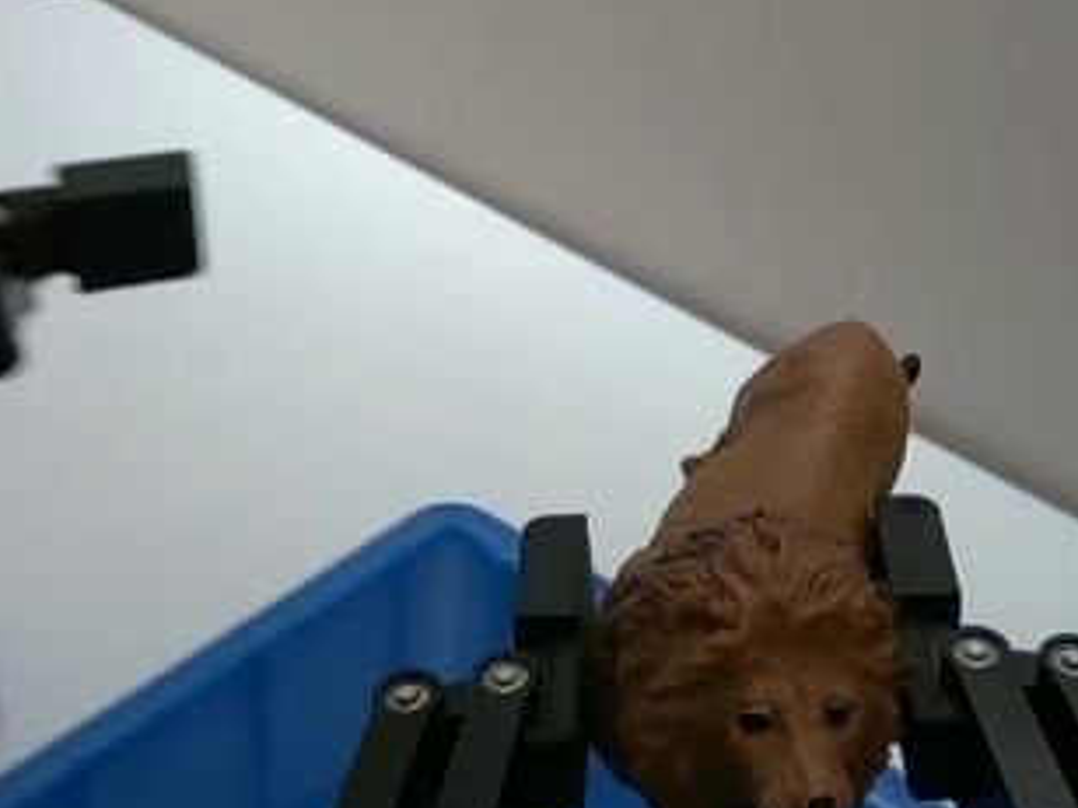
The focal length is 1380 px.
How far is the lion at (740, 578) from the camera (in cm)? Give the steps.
Physical size ≈ 2.9 cm
Endpoints: (620, 573), (886, 586)
Size in pixels = √((886 - 620)² + (586 - 573)²) = 266 px
Distance = focal length · physical size / size in pixels = 1380 · 2.9 / 266 = 15.0 cm
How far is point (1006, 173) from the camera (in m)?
0.51
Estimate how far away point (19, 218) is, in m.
0.18
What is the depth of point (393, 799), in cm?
13.4
